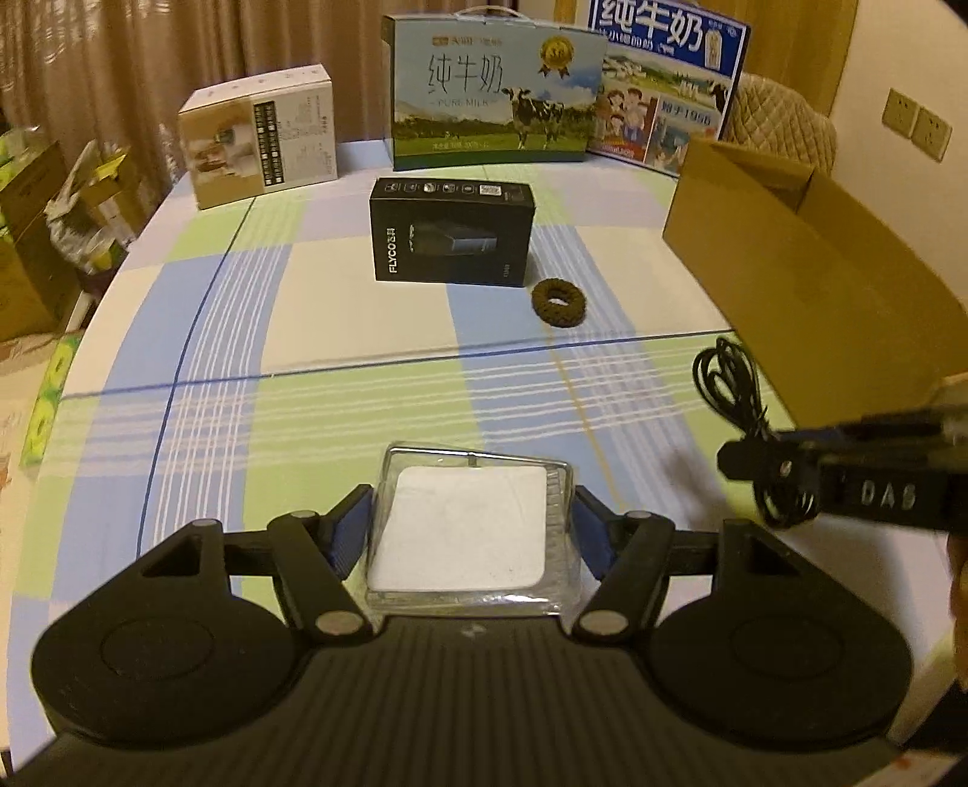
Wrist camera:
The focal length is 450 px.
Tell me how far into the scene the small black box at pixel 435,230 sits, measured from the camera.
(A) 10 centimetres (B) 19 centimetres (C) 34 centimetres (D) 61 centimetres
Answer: (C)
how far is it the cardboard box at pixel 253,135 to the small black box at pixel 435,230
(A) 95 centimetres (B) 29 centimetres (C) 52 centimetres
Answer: (B)
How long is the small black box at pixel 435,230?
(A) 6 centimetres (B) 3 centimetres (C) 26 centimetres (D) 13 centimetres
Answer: (D)
